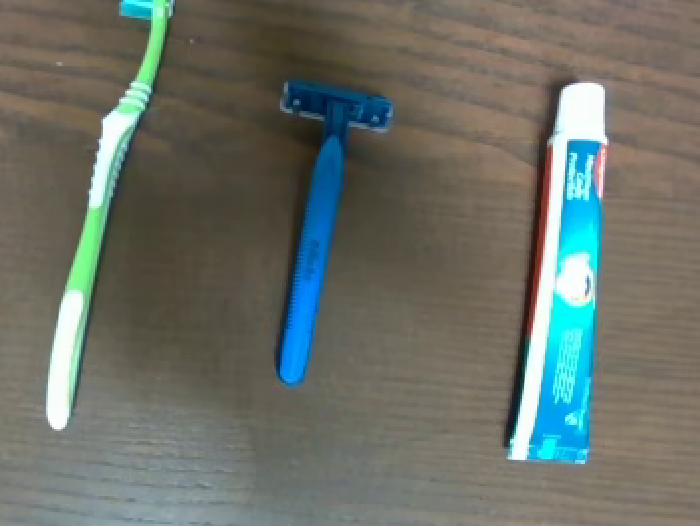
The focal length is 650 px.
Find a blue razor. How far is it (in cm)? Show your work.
Pixel: (348, 108)
Opposite edges: (282, 379), (340, 91)
Span in pixels = √((340 - 282)² + (379 - 91)²) = 294 px
Real span ≈ 11.0 cm
Distance from the camera = focal length × real span / span in pixels = 650 × 11.0 / 294 = 24.3 cm
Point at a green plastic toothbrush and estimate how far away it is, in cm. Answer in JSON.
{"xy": [121, 126], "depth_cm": 23.6}
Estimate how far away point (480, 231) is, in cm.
25.6
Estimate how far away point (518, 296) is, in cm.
25.6
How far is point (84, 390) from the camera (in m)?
0.239
